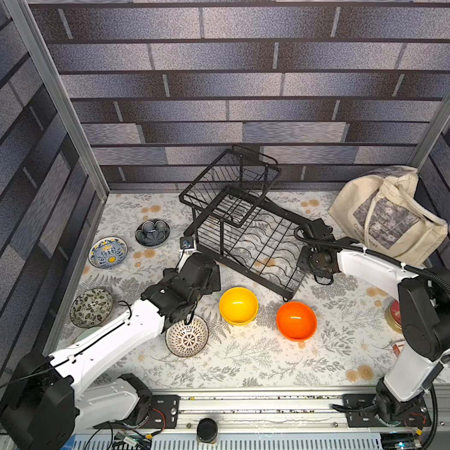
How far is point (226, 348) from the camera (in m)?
0.854
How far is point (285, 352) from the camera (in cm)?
85.1
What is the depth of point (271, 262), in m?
1.021
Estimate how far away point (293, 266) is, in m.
1.017
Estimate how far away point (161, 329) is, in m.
0.571
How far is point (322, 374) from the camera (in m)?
0.814
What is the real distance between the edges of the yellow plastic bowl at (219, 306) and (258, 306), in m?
0.115
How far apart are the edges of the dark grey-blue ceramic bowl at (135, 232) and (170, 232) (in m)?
0.123
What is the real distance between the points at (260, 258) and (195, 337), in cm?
33.3
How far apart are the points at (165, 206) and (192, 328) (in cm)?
50.7
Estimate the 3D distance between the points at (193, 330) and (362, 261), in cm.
50.5
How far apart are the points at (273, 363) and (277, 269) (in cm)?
29.0
